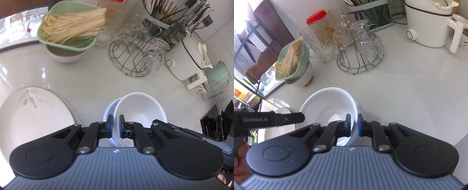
| pixel (45,78) depth (from camera) (inches) | 9.3 |
| the big plate at (33,116) depth (inches) | 7.2 |
| pixel (48,50) distance from lens (inches) | 7.8 |
